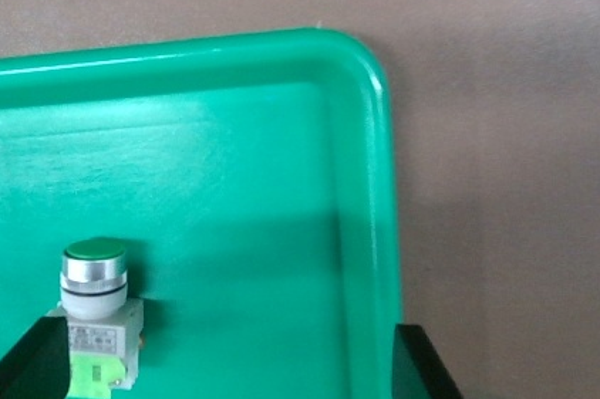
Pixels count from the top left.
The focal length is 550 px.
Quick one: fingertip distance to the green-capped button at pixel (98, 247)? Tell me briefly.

Estimated at 0.102 metres.

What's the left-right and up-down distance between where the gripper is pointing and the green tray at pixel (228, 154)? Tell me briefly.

0.007 metres left and 0.052 metres up in the tool frame.

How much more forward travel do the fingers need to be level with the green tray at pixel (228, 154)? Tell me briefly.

Still 0.087 metres.

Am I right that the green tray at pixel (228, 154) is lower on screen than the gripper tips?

No.

